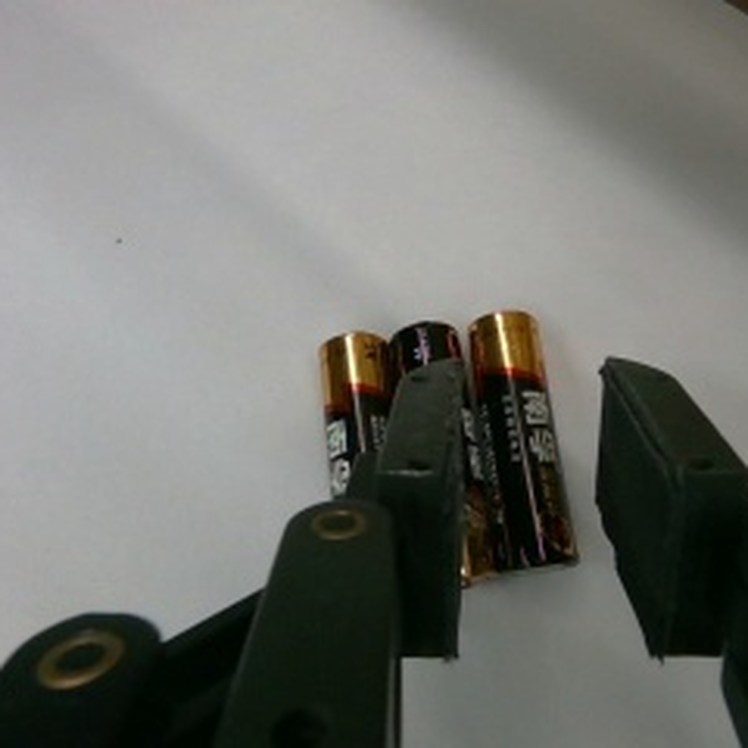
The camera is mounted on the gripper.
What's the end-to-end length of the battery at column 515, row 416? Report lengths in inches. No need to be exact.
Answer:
2 inches
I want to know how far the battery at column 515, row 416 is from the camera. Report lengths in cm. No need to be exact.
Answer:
13 centimetres
